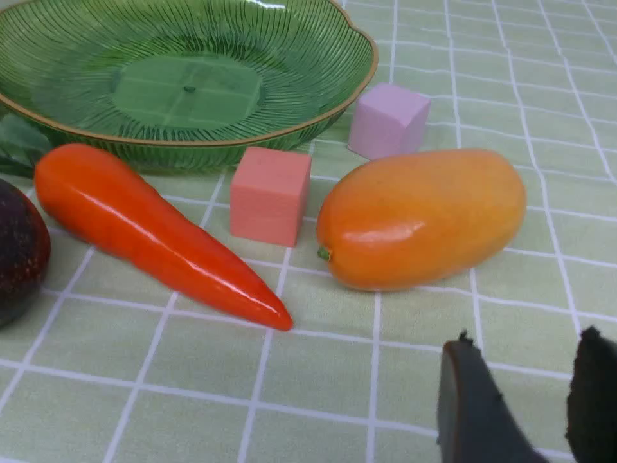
Could you check if the surface at 184,51 is closer to the camera than 0.26 m? Answer yes or no.
No
Estimate the camera's range to the carrot @ 151,232.
0.260 m
How much farther from the camera is the mango @ 421,218 than the surface at 52,431?
0.040 m
Who's farther from the camera here, the surface at 535,94 or the surface at 132,391?
The surface at 535,94
